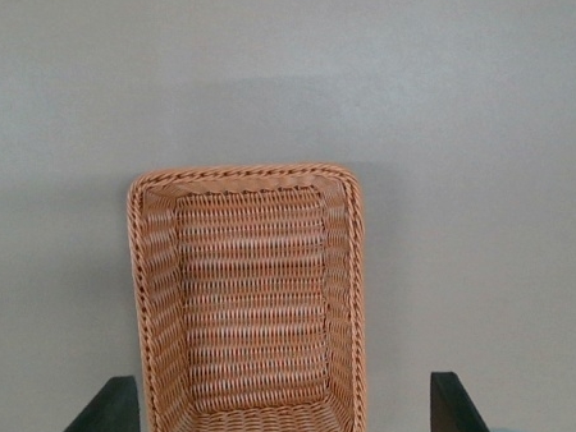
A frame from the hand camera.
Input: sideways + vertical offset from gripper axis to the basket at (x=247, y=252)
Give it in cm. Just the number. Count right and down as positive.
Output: -6.7, 4.6
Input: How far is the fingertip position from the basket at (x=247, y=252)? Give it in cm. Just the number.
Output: 42.0
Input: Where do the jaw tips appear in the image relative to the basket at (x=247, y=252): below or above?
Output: below
